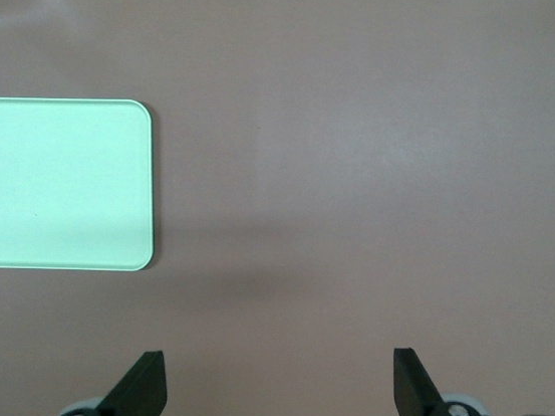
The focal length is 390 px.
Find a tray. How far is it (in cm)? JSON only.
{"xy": [67, 162], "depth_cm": 60.2}
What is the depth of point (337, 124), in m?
0.588
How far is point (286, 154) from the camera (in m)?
0.595
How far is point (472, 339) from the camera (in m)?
0.614
